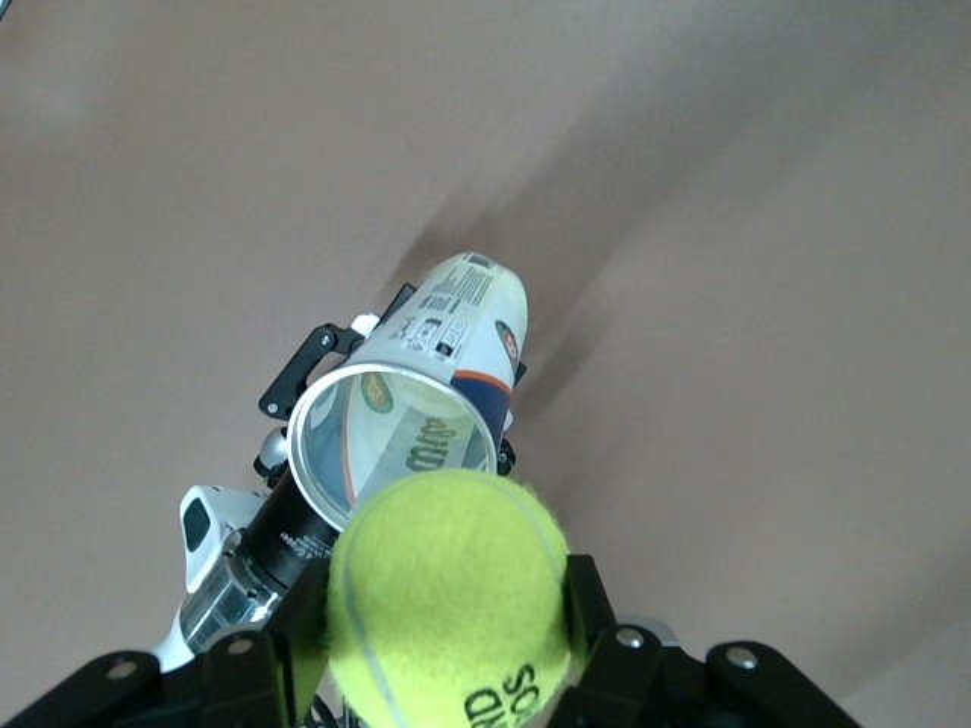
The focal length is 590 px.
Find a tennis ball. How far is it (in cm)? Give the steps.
Pixel: (446, 622)
Opposite edges: (328, 598), (562, 598)
Span in the image = 562 - 328 = 234 px
Actual span ≈ 5.4 cm
Distance from the camera = focal length * actual span / span in the image = 590 * 5.4 / 234 = 13.6 cm
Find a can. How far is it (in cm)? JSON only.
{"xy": [416, 402], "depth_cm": 27.4}
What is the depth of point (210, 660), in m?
0.11
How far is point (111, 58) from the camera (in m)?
0.39
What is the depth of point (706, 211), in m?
0.38
